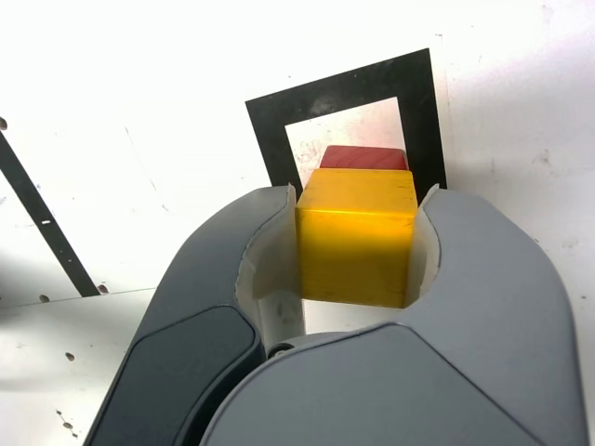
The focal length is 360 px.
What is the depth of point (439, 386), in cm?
5.4
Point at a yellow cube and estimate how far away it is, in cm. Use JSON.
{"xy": [354, 213], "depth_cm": 11.4}
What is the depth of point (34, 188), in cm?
25.7
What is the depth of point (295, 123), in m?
0.202
